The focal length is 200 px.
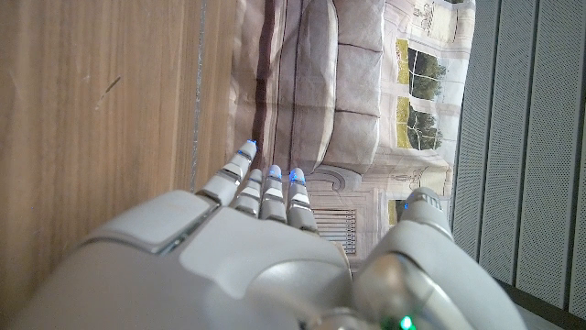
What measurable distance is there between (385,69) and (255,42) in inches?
15.85

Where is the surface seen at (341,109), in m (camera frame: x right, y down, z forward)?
(0.131, -0.167, 0.588)

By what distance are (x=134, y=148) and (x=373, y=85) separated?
24.28 inches

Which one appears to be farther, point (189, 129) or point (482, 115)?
point (482, 115)

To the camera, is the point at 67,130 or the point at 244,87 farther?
the point at 244,87

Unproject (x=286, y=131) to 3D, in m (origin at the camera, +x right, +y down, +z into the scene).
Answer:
(-0.031, -0.109, 0.590)

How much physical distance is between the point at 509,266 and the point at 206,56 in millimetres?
1700

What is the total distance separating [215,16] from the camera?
41.9 centimetres

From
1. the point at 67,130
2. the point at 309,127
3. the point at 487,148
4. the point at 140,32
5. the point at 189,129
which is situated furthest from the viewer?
the point at 487,148

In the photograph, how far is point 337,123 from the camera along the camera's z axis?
58.7 cm

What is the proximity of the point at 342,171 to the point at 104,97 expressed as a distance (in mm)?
578

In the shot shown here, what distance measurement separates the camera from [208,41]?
1.252ft

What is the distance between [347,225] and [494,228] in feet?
3.80

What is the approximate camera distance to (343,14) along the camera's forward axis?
2.011 ft

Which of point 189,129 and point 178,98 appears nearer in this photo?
point 178,98

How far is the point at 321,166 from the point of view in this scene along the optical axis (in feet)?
2.04

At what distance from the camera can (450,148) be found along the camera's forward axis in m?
0.74

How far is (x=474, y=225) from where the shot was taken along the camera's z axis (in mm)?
1325

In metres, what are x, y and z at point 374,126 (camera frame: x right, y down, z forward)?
(0.231, -0.125, 0.607)

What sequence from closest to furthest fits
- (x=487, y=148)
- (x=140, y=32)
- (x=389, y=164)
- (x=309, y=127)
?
1. (x=140, y=32)
2. (x=309, y=127)
3. (x=389, y=164)
4. (x=487, y=148)

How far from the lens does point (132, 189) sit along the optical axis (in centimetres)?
19.8

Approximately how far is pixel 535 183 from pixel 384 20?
1.18m

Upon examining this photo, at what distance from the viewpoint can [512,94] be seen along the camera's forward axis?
1188 mm
